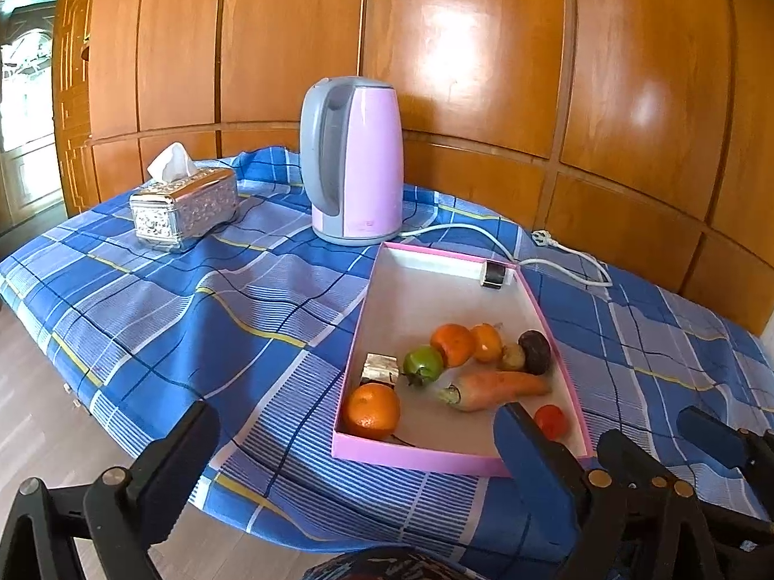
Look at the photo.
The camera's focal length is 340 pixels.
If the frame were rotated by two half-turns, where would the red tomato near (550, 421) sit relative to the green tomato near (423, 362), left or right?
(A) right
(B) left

A

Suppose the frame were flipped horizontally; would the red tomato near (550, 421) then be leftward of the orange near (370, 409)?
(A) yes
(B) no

A

